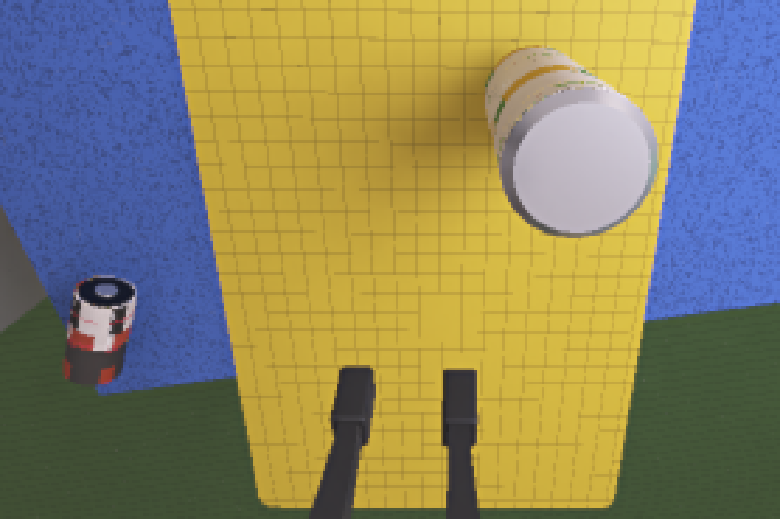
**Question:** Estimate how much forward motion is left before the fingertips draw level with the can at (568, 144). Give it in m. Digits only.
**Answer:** 0.074

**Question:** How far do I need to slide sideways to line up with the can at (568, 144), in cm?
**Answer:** 4.7 to the right

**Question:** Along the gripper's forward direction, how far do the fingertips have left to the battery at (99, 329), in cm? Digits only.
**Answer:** 14.0

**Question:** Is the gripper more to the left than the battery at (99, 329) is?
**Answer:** No

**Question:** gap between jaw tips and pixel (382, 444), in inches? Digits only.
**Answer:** 11.8

